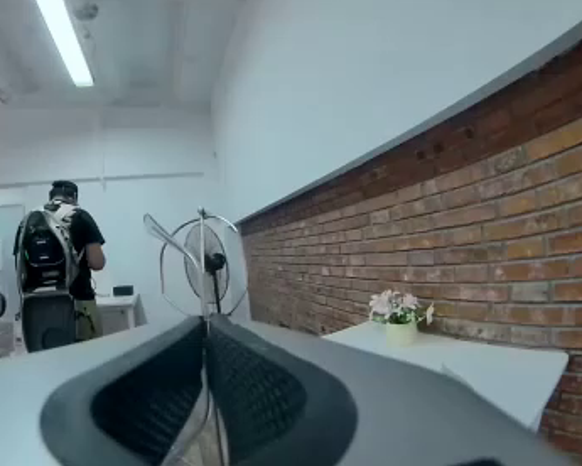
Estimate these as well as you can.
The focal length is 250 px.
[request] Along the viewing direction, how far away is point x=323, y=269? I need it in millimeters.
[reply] 1517 mm.
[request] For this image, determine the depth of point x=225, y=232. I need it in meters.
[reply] 2.830 m.
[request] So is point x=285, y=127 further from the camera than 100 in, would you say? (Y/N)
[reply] N.
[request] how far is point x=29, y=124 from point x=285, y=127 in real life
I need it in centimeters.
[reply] 333.8 cm.
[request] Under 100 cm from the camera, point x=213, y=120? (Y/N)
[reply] N.
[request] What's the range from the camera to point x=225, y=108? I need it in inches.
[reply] 95.6 in.
